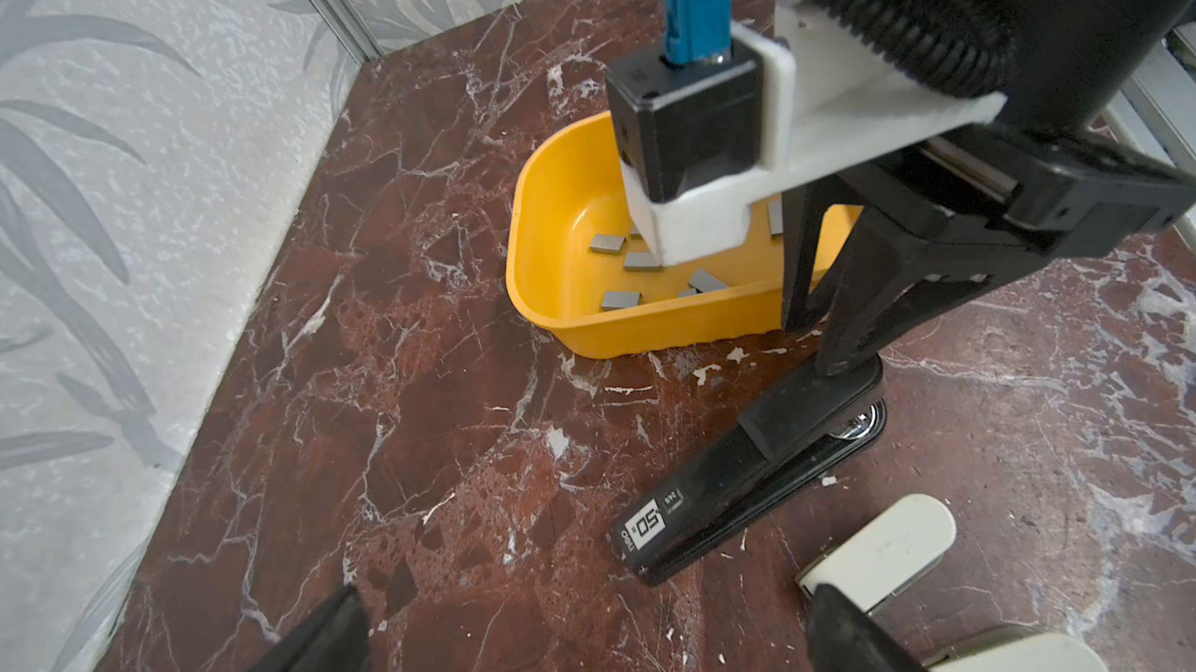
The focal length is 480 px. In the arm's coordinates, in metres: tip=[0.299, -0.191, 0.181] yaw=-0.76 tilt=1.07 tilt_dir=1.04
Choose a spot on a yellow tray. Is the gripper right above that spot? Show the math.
Yellow tray: pixel (568, 196)
Spot straight below the gripper: (722, 640)
Gap right in the picture ≈ -0.072 m
Gap up in the picture ≈ 0.290 m
Picture right, in the arm's axes = (cos(yaw), sin(yaw)) = (cos(-0.76), sin(-0.76)) = (0.725, -0.689)
Picture up, in the arm's axes = (-sin(yaw), cos(yaw)) = (0.689, 0.725)
Move = gap right × picture right + gap up × picture up = -0.072 × (0.725, -0.689) + 0.290 × (0.689, 0.725) = (0.148, 0.260) m
Target = tip + move = (0.299, -0.191) + (0.148, 0.260) = (0.447, 0.069) m
Distance to move = √(0.148² + 0.260²) = 0.299 m
Lined up (within 0.02 m)? 0.299 ≥ 0.02, so no
